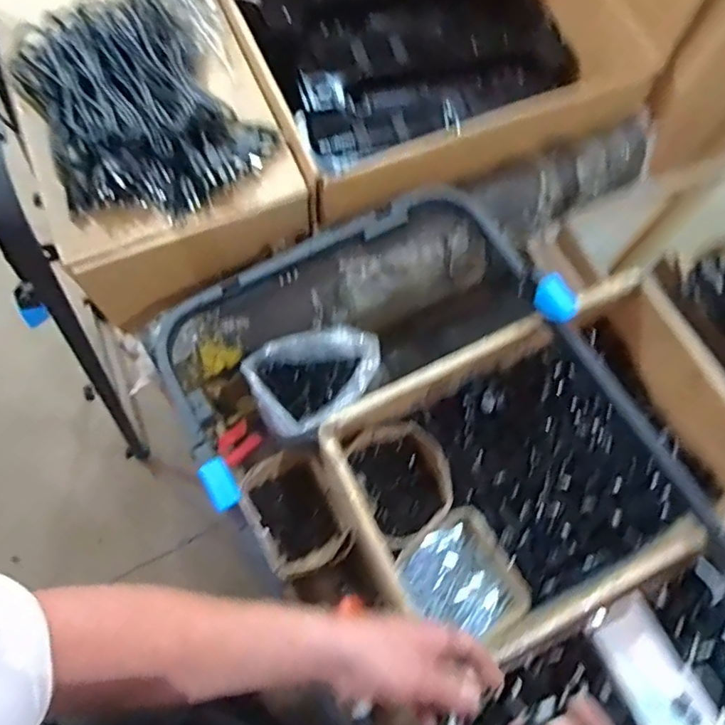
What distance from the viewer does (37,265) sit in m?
0.748

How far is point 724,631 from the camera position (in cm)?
77.2

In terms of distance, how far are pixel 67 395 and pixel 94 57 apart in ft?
3.657

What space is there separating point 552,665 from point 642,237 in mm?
1026

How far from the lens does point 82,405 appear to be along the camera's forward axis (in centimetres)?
166.7

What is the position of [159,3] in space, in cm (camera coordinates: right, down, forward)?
(-31.3, -55.4, 87.7)

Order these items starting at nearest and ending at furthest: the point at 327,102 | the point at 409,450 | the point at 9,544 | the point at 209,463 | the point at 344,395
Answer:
the point at 209,463 → the point at 344,395 → the point at 409,450 → the point at 327,102 → the point at 9,544

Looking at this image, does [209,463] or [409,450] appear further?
[409,450]

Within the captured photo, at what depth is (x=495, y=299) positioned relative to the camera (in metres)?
1.024

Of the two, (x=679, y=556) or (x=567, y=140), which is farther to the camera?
(x=567, y=140)

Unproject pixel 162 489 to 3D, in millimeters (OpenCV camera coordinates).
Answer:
(-566, 359, 1602)

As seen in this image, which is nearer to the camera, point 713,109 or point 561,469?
point 561,469

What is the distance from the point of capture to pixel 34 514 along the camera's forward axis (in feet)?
5.398

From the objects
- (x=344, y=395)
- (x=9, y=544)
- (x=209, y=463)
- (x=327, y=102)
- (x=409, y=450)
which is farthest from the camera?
(x=9, y=544)

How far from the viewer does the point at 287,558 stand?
856 mm

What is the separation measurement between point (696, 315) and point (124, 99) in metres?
1.677

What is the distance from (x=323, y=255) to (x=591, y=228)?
0.848m

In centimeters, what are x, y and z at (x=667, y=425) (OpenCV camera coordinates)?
(46.2, 9.5, 86.2)

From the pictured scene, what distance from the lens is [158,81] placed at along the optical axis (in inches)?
31.70

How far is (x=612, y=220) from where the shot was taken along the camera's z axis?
1.351m

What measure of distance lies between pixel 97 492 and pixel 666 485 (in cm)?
146.1

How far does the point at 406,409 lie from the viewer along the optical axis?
2.739 feet

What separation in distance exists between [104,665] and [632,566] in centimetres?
58.9
